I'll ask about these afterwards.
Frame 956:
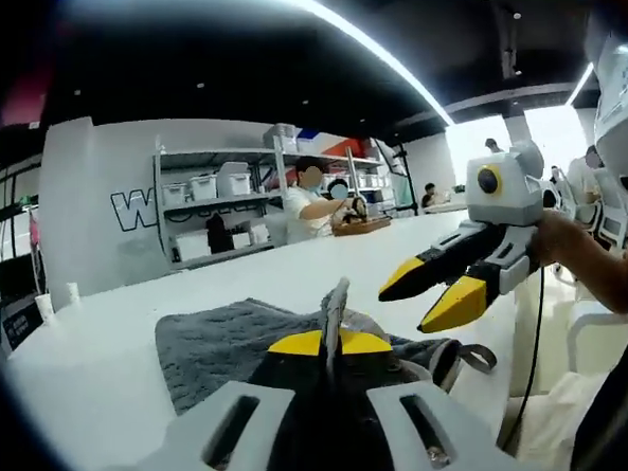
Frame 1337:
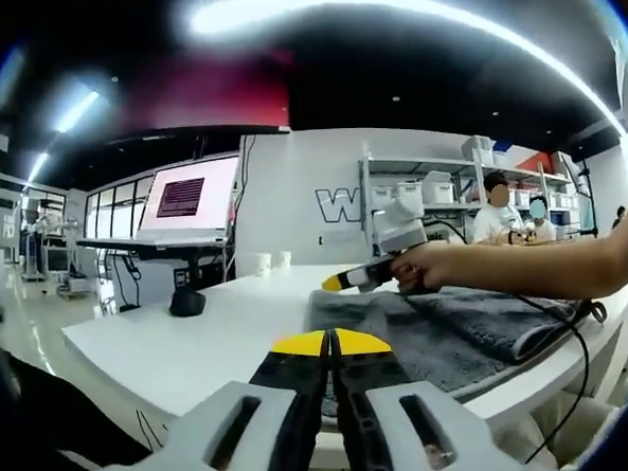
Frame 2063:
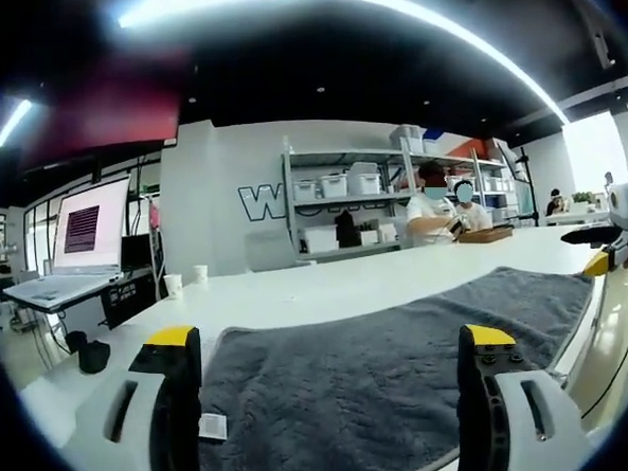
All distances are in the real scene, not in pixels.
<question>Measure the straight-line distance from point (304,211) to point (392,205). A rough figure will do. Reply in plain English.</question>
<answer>1.3 metres</answer>
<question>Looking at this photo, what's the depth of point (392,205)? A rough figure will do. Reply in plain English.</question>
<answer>Its depth is about 3.1 metres.</answer>
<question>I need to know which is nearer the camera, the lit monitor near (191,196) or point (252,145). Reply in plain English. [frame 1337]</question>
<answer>The lit monitor near (191,196).</answer>
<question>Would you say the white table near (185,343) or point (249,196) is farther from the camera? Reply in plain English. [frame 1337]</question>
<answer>Point (249,196), I'd say.</answer>
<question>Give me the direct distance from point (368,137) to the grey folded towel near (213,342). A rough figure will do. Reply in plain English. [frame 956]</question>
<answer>Straight line: 5.4 metres.</answer>
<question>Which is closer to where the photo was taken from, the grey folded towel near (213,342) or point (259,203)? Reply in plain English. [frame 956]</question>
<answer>The nearer one is the grey folded towel near (213,342).</answer>
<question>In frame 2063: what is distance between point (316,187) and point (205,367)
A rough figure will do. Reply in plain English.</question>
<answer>My estimate is 2.4 metres.</answer>
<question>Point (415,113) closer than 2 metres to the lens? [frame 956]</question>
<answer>No.</answer>
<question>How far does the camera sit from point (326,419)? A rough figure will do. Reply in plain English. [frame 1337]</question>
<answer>Depth: 0.1 metres.</answer>
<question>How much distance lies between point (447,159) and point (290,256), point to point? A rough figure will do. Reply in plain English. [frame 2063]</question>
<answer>About 2.7 metres.</answer>
